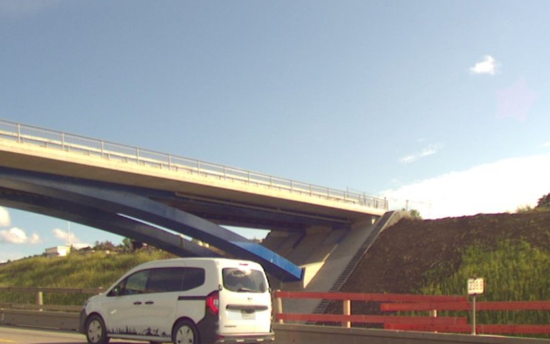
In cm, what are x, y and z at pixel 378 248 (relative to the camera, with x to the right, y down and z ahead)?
(859, 618, 5439)

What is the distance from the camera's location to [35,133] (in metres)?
33.1

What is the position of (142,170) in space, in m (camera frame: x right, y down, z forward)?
(-7.62, -0.07, 38.00)

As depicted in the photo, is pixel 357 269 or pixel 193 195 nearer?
pixel 193 195

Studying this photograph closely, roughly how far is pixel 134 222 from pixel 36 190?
11231mm

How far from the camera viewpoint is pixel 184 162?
41.0m

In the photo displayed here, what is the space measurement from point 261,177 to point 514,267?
18240mm

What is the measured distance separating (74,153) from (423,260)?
27726 mm

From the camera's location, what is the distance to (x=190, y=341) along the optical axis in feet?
37.3

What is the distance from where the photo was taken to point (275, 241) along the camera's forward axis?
64.8 metres

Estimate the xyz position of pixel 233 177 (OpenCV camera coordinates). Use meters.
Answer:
(-2.83, 0.38, 44.52)

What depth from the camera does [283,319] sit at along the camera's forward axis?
401 inches

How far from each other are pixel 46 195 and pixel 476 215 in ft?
112

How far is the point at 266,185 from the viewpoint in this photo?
4729 cm

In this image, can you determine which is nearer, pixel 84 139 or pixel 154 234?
pixel 84 139

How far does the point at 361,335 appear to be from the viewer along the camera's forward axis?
41.3 ft

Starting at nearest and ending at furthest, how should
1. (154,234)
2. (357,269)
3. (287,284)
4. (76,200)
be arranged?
(287,284) < (76,200) < (154,234) < (357,269)

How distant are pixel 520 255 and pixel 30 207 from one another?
32.7 meters

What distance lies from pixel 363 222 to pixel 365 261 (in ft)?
21.6

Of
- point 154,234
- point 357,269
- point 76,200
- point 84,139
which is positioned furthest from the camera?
point 357,269

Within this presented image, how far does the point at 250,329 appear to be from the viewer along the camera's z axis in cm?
1050

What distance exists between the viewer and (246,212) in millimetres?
48882

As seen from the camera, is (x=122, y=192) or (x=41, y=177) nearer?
(x=41, y=177)
